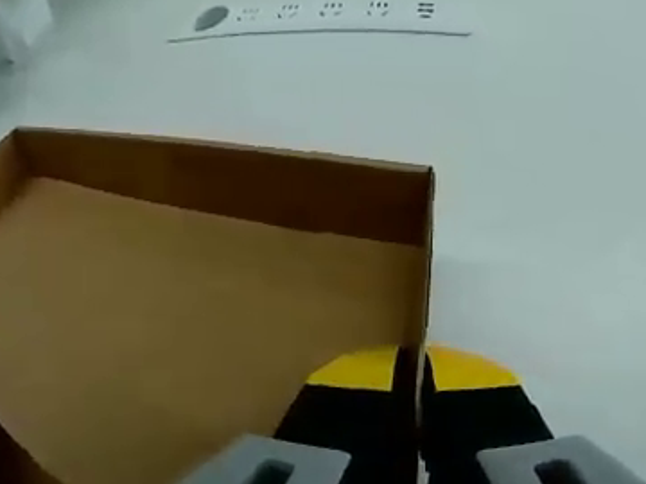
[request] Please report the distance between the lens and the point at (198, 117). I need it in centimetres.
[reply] 26.8 cm from the camera.
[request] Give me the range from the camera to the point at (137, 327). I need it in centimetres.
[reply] 16.3 cm, roughly.
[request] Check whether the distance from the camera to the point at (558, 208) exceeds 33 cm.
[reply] no
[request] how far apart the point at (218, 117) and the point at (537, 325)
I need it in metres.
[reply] Roughly 0.251 m in a straight line.
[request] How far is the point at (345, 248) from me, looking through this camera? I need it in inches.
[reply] Roughly 6.5 in.
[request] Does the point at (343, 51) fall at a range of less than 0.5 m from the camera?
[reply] yes
